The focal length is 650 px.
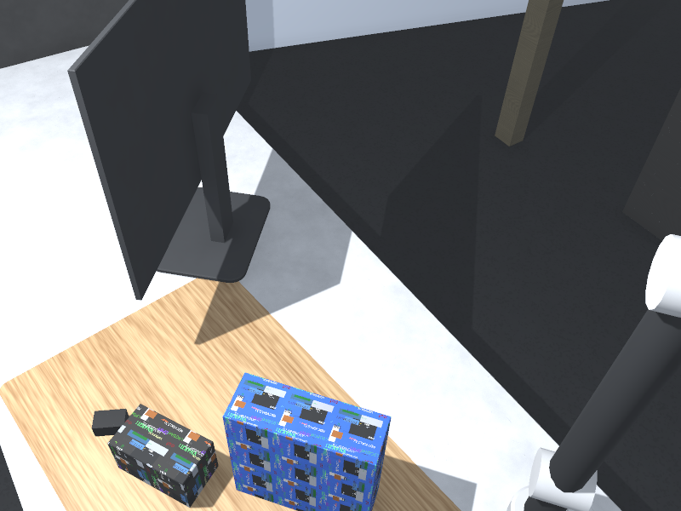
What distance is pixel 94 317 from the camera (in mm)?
1053

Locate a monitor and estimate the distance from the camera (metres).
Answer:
[171,136], 0.911 metres

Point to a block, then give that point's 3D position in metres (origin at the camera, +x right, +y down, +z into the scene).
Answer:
[108, 422], at (-0.320, 0.229, 0.903)

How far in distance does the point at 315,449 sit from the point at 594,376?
133.2 centimetres

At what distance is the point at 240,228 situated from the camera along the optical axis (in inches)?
46.85

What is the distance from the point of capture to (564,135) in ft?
8.509

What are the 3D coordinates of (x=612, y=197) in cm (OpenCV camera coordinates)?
(97.5, -20.9, 234.7)

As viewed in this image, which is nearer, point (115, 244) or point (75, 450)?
point (75, 450)

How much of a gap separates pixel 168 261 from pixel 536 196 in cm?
158.1

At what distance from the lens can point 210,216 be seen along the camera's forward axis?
1.122 meters

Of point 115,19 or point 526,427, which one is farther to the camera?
point 526,427

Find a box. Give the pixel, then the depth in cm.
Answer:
[164,455], 82.2 cm

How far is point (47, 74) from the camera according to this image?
1536 mm

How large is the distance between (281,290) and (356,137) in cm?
153.1

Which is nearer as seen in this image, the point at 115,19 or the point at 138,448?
the point at 115,19

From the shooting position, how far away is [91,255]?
114.6 centimetres

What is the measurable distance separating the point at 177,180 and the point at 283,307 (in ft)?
0.893

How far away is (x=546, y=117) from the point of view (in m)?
2.679

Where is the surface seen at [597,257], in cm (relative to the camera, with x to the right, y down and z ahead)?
(83.7, 0.7, 213.6)

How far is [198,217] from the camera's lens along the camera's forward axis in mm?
1206
